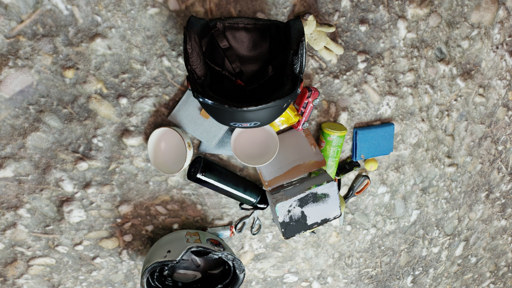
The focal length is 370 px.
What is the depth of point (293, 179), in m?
0.900
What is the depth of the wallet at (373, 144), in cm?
109.9
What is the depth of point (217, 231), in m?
1.058
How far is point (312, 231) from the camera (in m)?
1.084
